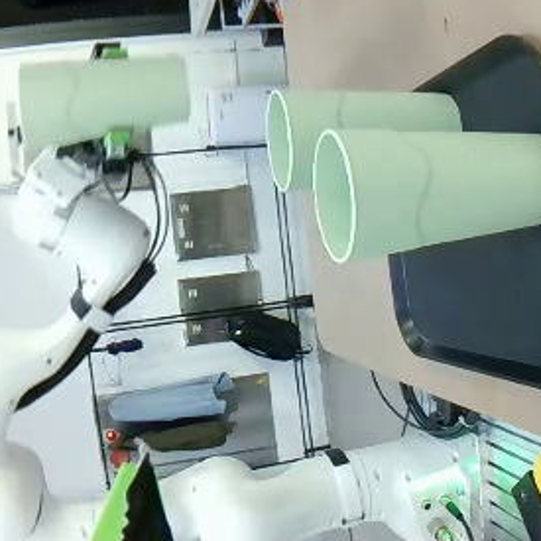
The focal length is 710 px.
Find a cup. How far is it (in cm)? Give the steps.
Location: (394, 193)
Opposite edges: (428, 132), (443, 240)
Span in pixels = √((443 − 428)² + (240 − 132)²) = 109 px
Actual span ≈ 7.0 cm
Distance from the camera = focal length × actual span / span in pixels = 710 × 7.0 / 109 = 45.6 cm
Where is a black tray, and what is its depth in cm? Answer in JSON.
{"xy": [488, 305], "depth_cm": 60.6}
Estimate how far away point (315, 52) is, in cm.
101.3
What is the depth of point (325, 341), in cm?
113.9
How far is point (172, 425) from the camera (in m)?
4.02
